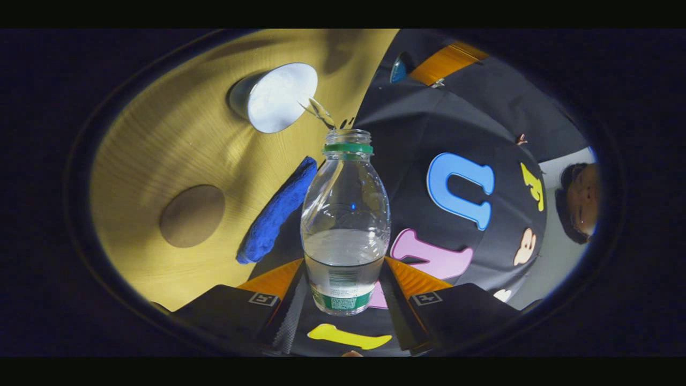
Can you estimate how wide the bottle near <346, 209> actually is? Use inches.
2.3
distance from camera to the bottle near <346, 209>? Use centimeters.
9.8
